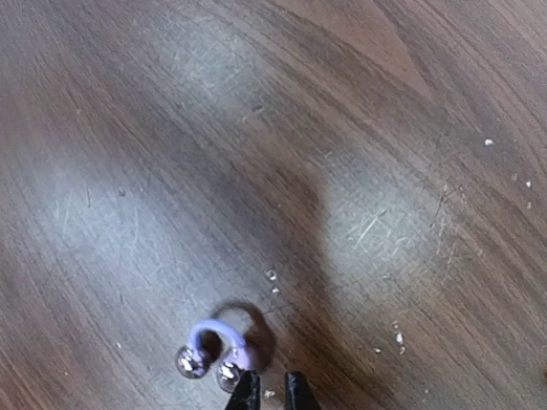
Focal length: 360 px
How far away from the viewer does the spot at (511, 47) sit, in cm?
11.0 centimetres
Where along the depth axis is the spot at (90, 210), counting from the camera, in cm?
12.9 centimetres
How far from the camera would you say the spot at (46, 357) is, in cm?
12.8 centimetres
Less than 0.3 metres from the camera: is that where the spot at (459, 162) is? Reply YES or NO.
YES
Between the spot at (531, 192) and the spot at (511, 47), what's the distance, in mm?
58 millimetres
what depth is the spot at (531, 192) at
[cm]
10.6 centimetres
